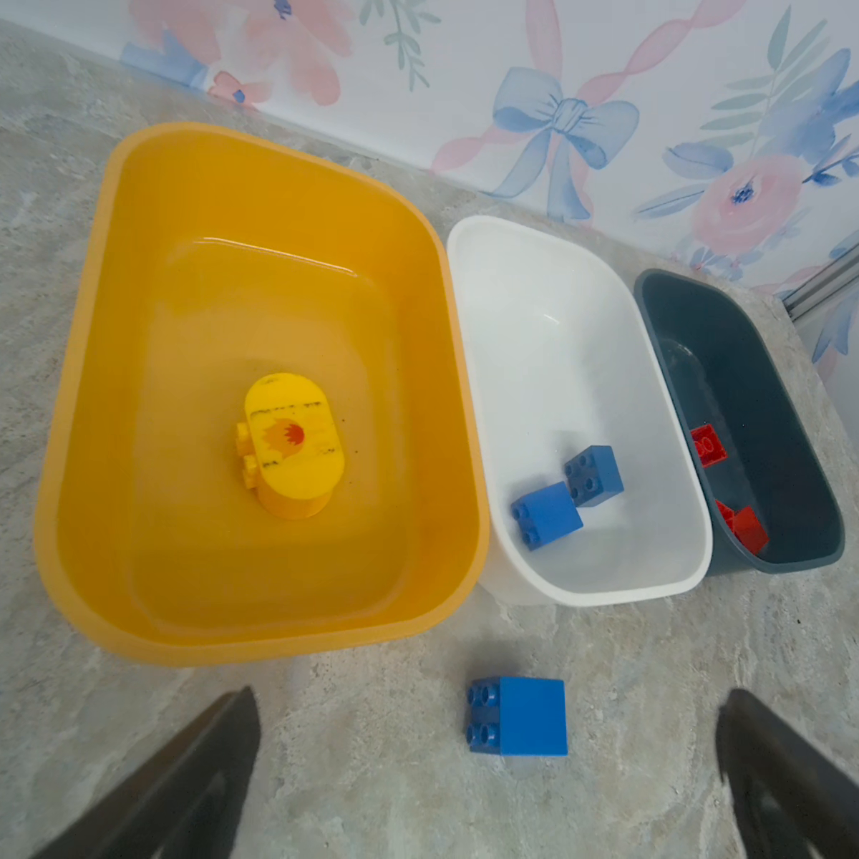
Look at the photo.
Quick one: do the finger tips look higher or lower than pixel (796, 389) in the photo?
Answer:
The finger tips are lower in the photo.
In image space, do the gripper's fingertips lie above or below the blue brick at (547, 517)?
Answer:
The gripper's fingertips appear below the blue brick at (547, 517) in the picture.
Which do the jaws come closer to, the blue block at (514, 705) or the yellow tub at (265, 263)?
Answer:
The blue block sits closer.
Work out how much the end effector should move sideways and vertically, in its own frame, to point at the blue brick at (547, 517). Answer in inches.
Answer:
To center the blue brick at (547, 517) on the tool axis, the gripper moves 1.7 inches right and 3.6 inches down.
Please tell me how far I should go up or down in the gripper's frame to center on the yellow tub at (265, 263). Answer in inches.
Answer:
The gripper's vertical error to the yellow tub at (265, 263), expressed in its own frame, is 1.8 inches up.
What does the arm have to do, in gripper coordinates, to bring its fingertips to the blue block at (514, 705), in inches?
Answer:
It's 0.6 inches right, 4.9 inches down and 3.7 inches forward in the gripper's frame.
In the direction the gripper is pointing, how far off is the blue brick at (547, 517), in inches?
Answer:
Roughly 7.5 inches ahead of the tips.
